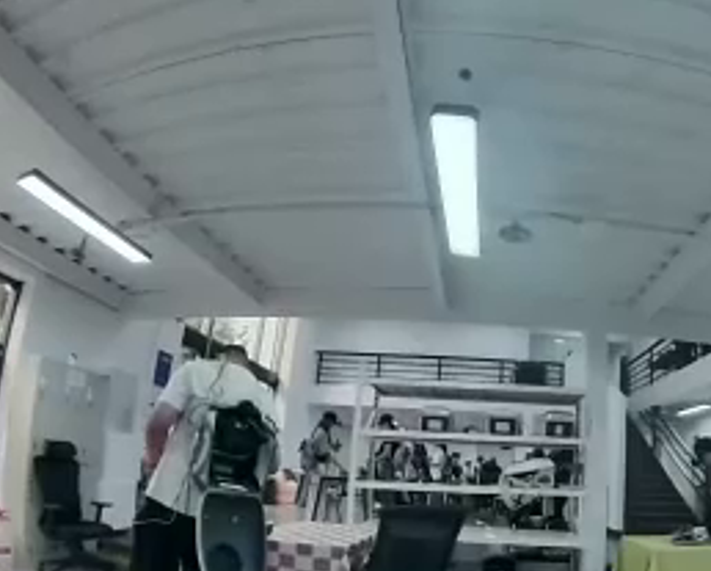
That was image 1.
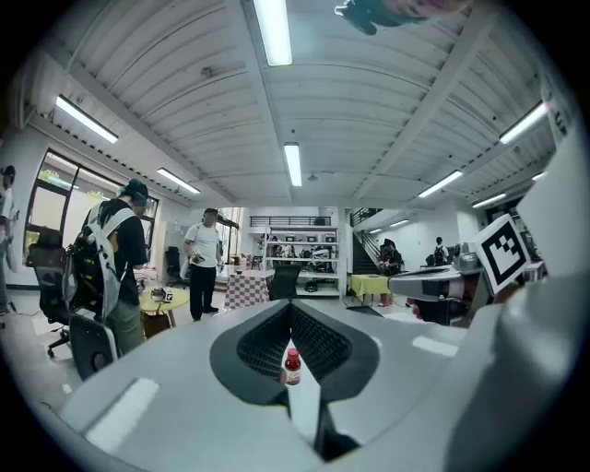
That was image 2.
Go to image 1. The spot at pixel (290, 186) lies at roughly 313 centimeters from the camera.
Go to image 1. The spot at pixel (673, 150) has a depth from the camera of 193 centimeters.
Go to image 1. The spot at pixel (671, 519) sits 393 centimeters from the camera.
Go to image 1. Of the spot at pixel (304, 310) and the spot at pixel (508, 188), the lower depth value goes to the spot at pixel (508, 188).
